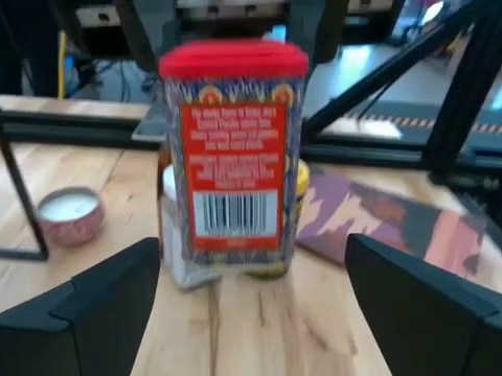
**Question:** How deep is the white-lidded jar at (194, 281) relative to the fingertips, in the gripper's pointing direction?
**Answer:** 15.2 centimeters

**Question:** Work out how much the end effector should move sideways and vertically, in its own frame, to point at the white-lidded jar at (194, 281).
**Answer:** Left: 4.0 centimeters; down: 11.8 centimeters

